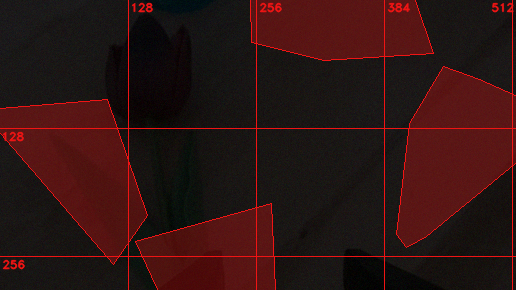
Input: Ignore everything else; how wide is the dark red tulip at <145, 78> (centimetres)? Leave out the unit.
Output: 4.1
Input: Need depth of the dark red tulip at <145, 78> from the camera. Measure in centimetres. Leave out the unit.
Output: 17.5
